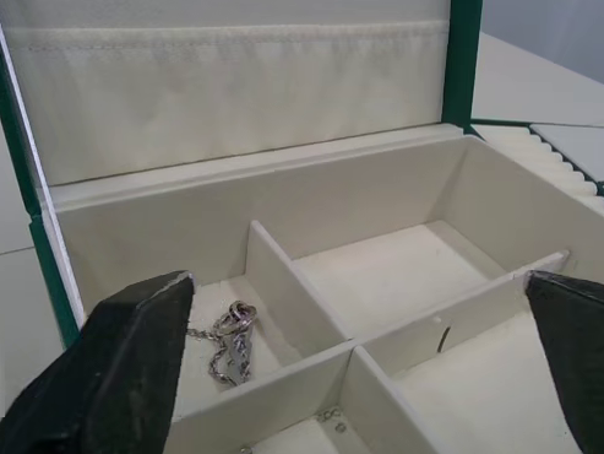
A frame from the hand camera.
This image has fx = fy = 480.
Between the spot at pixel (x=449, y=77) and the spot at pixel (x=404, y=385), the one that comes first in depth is the spot at pixel (x=404, y=385).
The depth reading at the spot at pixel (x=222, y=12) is 0.206 metres.
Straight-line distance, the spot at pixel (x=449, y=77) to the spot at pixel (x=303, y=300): 0.168 metres.
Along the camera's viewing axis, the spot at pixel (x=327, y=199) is 0.239 metres out.
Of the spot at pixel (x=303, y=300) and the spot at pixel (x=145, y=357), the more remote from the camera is the spot at pixel (x=303, y=300).
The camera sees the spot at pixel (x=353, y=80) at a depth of 0.249 metres.
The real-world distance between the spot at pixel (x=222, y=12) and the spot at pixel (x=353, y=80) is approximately 0.076 metres.
